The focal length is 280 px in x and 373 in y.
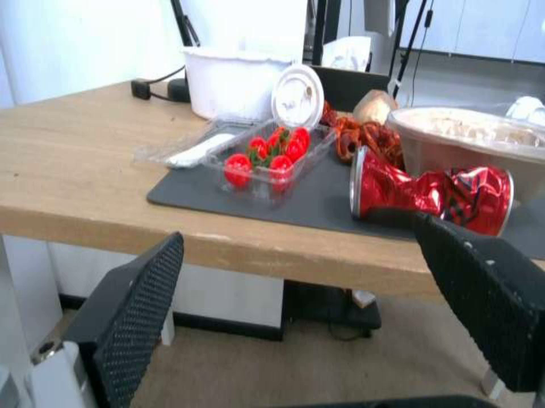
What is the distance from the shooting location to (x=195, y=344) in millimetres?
1066

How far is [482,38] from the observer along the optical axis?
2.307 meters

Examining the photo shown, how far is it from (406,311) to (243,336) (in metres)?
0.783

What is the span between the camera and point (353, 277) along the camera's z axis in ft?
0.728

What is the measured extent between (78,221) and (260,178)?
0.156 metres

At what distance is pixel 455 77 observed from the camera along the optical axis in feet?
8.927

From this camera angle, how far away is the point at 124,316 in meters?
0.076

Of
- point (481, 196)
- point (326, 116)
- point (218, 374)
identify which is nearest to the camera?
point (481, 196)

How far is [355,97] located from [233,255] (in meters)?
0.578

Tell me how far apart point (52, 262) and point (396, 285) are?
126.8 centimetres

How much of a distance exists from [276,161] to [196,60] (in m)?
0.268

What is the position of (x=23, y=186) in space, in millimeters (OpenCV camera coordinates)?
(-236, -17, 256)

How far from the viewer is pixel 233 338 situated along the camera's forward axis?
110.6 cm

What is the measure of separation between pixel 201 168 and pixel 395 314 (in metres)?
1.246

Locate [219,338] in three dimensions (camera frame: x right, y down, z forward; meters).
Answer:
(-0.218, 0.384, 1.099)

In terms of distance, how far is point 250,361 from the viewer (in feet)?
3.389

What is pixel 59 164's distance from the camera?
30.3 cm

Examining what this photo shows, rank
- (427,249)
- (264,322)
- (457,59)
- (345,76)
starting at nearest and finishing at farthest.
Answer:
1. (427,249)
2. (345,76)
3. (264,322)
4. (457,59)

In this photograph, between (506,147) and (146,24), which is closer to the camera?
(506,147)

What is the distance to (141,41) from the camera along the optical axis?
786mm

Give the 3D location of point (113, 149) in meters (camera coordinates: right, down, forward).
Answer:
(-0.208, -0.059, 0.354)

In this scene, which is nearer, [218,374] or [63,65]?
[63,65]

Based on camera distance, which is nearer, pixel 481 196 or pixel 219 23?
pixel 481 196
